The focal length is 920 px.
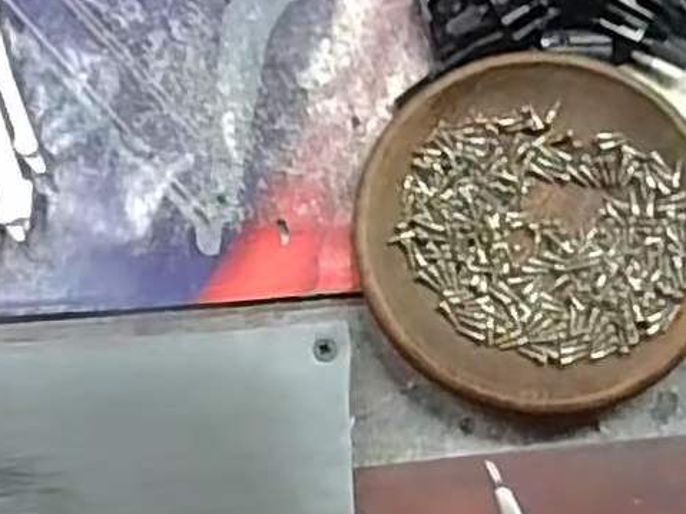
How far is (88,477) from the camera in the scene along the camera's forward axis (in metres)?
0.289

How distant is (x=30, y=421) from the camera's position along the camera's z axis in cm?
29.3

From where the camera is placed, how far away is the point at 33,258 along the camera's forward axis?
312mm

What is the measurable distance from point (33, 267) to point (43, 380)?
0.134ft

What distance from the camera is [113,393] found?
29.3 cm

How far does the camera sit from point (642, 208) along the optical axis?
0.975 feet

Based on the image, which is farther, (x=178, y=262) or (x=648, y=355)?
(x=178, y=262)

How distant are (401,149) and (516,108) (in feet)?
0.136

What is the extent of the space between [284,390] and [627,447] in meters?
0.111

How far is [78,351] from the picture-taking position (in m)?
0.297

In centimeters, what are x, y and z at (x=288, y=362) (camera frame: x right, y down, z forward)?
(-1.7, 3.4, 29.3)

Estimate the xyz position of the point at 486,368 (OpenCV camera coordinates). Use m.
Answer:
(0.045, 0.035, 0.284)

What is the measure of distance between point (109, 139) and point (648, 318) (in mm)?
189

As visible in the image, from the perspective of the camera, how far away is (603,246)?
29.5 centimetres

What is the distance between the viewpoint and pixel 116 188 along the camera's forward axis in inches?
12.45

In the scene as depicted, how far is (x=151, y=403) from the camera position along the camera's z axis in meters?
0.291

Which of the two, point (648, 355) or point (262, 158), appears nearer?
point (648, 355)

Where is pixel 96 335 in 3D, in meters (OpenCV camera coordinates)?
(-0.081, 0.026, 0.304)

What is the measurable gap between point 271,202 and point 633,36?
133 millimetres

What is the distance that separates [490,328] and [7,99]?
0.597ft
